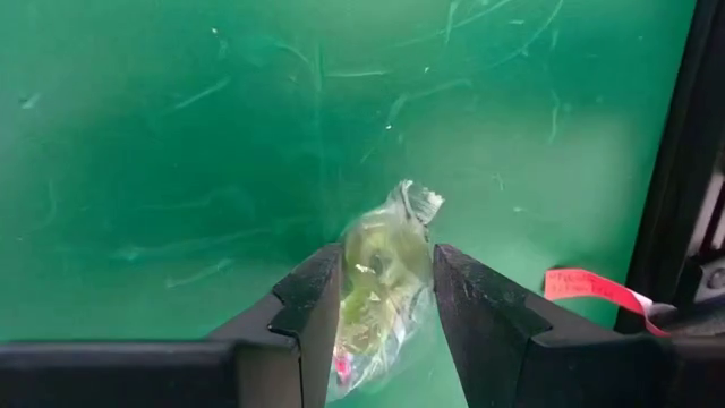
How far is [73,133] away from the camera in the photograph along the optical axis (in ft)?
0.254

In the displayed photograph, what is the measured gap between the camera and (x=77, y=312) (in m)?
0.092

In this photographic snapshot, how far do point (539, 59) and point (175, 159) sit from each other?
0.101m

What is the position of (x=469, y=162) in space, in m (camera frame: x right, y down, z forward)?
(0.033, -0.012, 0.111)

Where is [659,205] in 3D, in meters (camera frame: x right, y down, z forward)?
(0.119, 0.001, 0.144)

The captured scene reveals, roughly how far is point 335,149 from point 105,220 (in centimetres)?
5.8

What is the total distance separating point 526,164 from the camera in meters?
0.118

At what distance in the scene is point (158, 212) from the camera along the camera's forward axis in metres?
0.089

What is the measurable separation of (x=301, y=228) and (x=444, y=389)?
0.099 meters

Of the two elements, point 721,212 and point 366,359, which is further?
point 721,212

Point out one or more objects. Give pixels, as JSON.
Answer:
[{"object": "pale clear-wrapped candy", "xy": [384, 272]}]

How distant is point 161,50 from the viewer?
7.6cm

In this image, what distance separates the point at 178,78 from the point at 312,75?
0.029 m

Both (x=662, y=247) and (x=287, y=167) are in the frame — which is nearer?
(x=287, y=167)

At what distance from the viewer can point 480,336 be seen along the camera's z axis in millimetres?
75

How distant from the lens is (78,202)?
0.271 feet

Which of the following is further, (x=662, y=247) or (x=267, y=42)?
(x=662, y=247)

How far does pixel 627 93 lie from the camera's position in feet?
0.392
